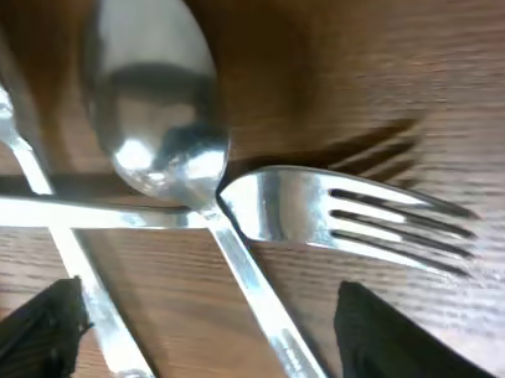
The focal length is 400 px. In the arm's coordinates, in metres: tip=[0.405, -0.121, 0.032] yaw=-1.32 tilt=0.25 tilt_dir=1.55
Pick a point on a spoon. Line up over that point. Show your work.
Spoon: pixel (153, 81)
Where the gripper would land: (233, 222)
Offset right in the image ≈ -0.020 m
Offset up in the image ≈ 0.047 m
Image right, in the arm's axes = (cos(yaw), sin(yaw)) = (cos(-1.32), sin(-1.32)) = (0.248, -0.969)
Image up, in the arm's axes = (-sin(yaw), cos(yaw)) = (0.969, 0.248)
Move = offset right · image right + offset up · image up = -0.020 · (0.248, -0.969) + 0.047 · (0.969, 0.248) = (0.041, 0.031) m
Target = tip + move = (0.405, -0.121) + (0.041, 0.031) = (0.446, -0.090) m
Length of the move = √(0.041² + 0.031²) = 0.051 m
Lined up before moving (within 0.02 m)? 0.051 ≥ 0.02, so no
